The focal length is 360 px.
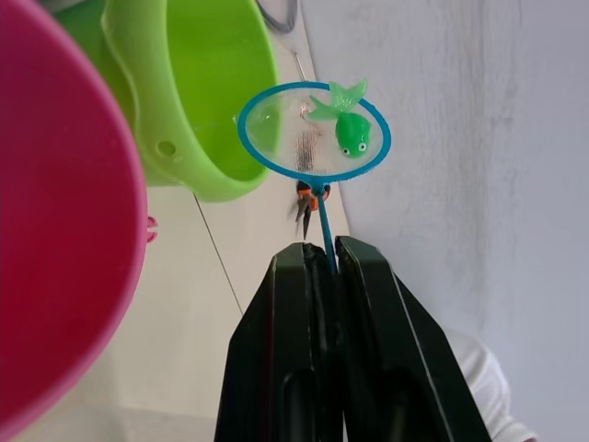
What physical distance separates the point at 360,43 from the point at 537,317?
1.931 feet

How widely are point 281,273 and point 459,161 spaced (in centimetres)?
56.5

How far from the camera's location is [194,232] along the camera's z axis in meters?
0.275

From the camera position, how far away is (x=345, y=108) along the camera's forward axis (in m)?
0.184

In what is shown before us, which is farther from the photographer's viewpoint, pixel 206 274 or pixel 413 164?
pixel 413 164

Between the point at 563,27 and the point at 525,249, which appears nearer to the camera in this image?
the point at 563,27

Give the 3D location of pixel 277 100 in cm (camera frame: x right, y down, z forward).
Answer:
(-0.8, -6.2, 18.8)

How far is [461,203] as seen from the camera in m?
0.601

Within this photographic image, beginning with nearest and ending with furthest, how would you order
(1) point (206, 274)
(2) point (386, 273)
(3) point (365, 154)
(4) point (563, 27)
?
(2) point (386, 273)
(3) point (365, 154)
(1) point (206, 274)
(4) point (563, 27)

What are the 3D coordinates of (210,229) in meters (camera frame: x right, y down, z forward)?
(-0.067, 0.008, 0.294)

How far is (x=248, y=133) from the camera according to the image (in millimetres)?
173

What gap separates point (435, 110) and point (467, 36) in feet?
0.333

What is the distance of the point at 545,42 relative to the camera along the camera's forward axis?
45.0cm

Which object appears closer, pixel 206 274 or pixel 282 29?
pixel 206 274

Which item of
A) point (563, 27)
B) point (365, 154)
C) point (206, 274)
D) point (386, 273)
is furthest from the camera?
point (563, 27)

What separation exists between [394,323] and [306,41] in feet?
1.947

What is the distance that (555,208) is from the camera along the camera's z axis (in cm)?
55.5

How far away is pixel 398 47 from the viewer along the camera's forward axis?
0.498 m

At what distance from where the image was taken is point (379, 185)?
2.100 feet

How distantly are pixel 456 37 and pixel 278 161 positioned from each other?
428 mm

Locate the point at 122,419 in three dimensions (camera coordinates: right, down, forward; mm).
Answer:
(-91, 106, 191)

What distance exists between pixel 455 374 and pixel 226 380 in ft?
0.124

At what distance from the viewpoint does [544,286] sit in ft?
2.084
